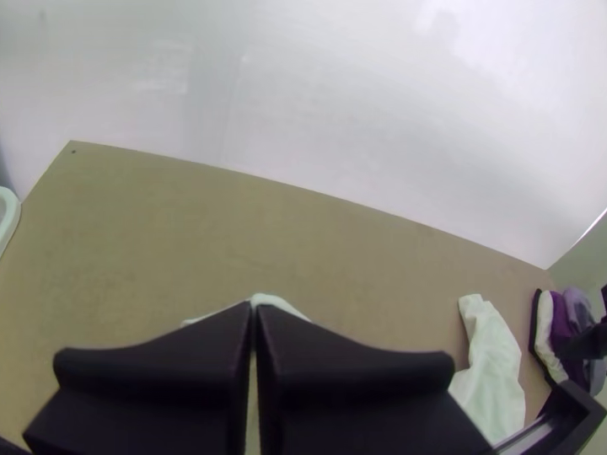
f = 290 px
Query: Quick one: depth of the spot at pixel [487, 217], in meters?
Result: around 0.639 meters
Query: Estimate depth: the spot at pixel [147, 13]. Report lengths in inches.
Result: around 11.7 inches
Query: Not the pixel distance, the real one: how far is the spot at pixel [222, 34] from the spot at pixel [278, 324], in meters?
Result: around 0.428 meters
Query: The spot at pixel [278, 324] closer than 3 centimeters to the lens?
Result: nope
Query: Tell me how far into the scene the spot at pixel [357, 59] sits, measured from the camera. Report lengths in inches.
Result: around 15.2 inches
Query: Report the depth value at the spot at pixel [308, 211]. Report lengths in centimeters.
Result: around 40.2 centimeters
